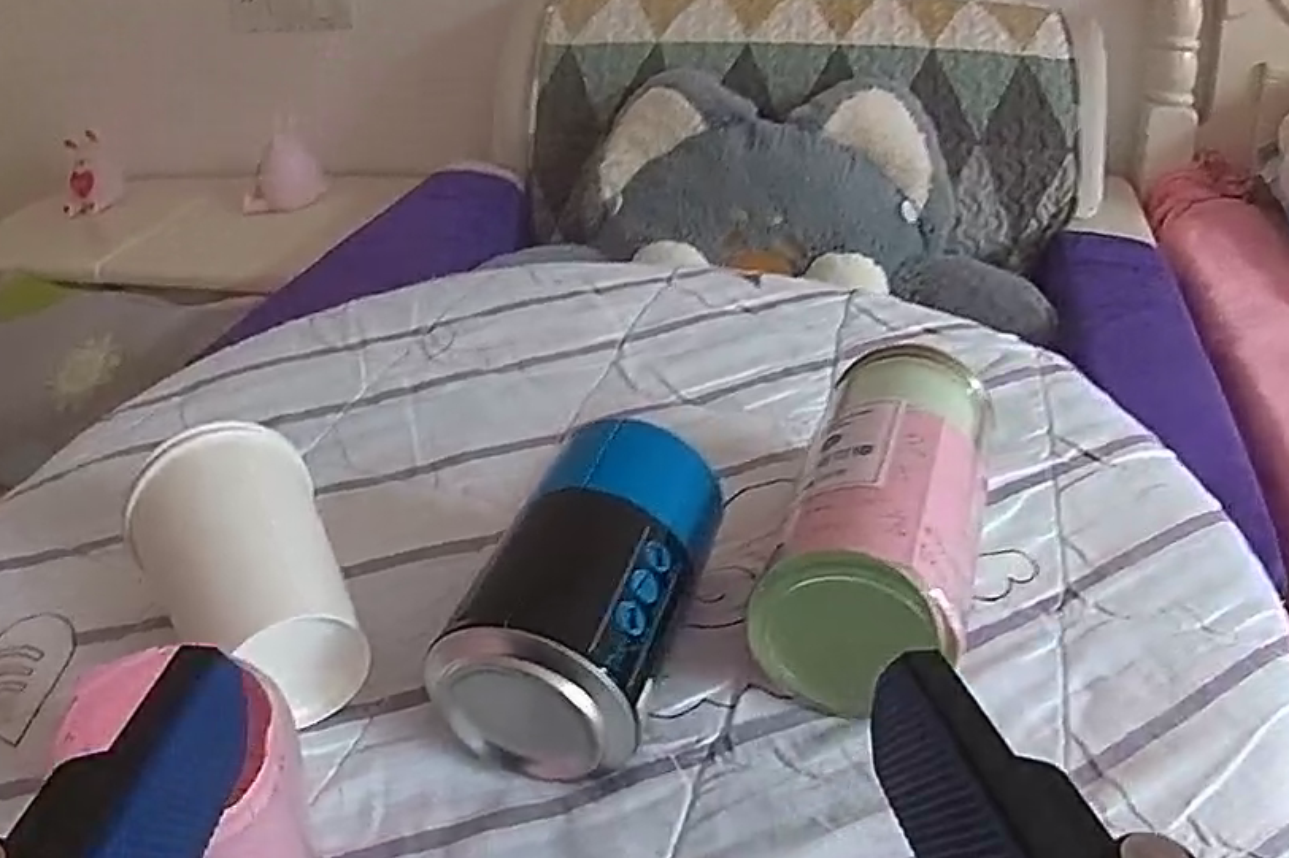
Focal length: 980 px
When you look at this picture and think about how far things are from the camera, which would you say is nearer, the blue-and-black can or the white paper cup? blue-and-black can
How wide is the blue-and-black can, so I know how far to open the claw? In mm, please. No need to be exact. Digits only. 59
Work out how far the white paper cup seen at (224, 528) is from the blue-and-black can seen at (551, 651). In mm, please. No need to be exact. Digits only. 122
